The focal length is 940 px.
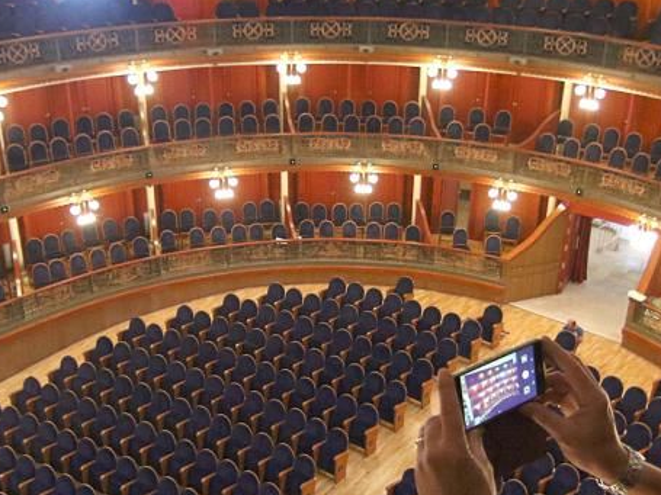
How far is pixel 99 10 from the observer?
20.5 m

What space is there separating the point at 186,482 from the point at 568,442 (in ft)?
41.5

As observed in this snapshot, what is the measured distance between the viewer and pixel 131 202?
870 inches

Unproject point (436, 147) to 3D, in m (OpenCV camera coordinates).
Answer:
(2.32, -2.17, 20.94)

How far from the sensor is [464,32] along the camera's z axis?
68.1 feet

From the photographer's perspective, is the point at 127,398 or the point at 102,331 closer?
the point at 127,398

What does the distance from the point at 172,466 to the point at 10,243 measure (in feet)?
25.9

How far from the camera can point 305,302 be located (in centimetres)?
1868

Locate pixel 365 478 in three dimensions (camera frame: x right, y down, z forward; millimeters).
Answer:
(550, 3711, 14796)

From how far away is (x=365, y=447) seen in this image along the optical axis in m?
15.3

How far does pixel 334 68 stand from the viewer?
23.3 m

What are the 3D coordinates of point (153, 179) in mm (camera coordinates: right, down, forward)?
(-3843, -1439, 20341)

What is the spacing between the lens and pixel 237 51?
21.0 metres

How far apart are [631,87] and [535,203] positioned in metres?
3.64

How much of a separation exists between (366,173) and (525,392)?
63.5 ft

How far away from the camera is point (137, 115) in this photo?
21751 mm

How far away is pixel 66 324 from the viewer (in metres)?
19.1

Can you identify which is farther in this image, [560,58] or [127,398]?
[560,58]

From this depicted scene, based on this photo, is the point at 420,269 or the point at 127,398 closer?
the point at 127,398

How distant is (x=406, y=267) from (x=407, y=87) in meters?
5.06

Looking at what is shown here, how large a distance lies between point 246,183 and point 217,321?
556cm
